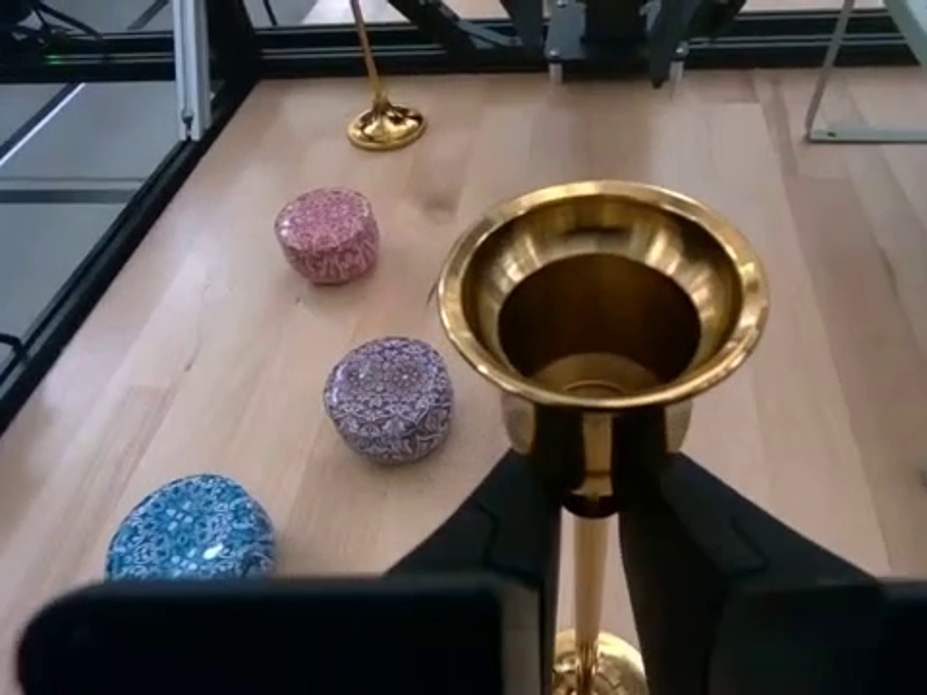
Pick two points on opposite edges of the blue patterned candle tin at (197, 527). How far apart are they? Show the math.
Real size ≈ 6.3 cm
Endpoints: (120, 527), (271, 527)
Size in the image = 271 - 120 = 151 px
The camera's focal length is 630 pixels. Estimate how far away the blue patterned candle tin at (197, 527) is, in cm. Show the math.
Depth = focal length * real size / size in the image = 630 * 6.3 / 151 = 26.3 cm
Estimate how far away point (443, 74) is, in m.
0.59
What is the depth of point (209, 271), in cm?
43.5
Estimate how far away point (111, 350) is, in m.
0.39
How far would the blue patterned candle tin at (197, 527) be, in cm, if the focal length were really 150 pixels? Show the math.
Depth = focal length * real size / size in the image = 150 * 6.3 / 151 = 6.3 cm
